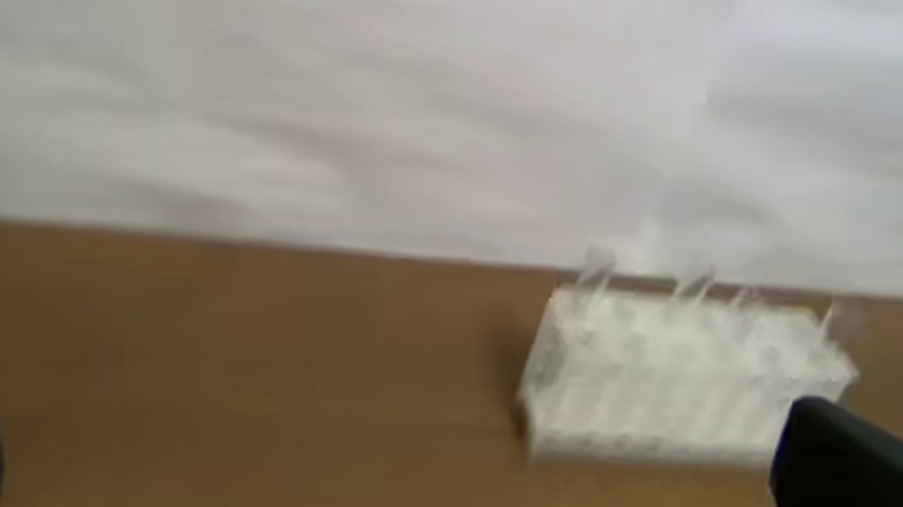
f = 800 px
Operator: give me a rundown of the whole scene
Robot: A white rack-like block with clear flaps sticking up from it sits on a brown surface, right of center. A wrinkled white sheet covers the upper part of the view, and a black gripper tip pokes in at the lower right. The image is quite blurry.
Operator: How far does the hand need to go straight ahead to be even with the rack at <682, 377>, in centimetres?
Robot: ~29.8 cm
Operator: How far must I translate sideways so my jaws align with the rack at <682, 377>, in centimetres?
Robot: 15.8 cm right
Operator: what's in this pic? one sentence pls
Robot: A blurry wrist-camera view of a white rack with clear flaps on top, sitting on a brown surface in front of a wrinkled white sheet.
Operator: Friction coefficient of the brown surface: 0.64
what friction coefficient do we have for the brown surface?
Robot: The brown surface's friction coefficient is 0.64.
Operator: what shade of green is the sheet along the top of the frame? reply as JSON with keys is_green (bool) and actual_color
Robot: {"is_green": false, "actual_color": "white"}
